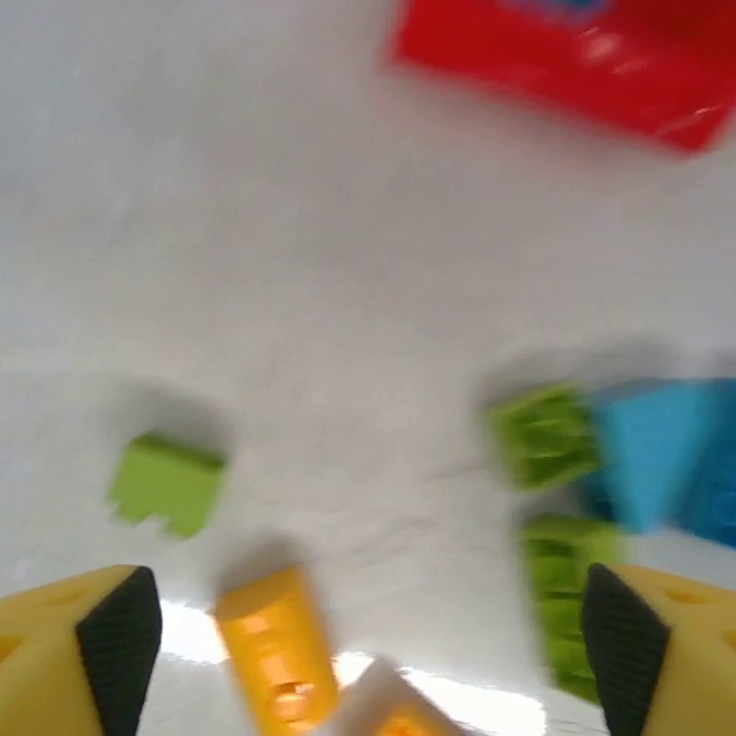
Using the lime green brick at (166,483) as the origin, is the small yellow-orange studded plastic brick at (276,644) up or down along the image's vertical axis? Down.
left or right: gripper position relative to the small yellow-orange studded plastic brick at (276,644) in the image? Right.
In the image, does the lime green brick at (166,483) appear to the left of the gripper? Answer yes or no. Yes.
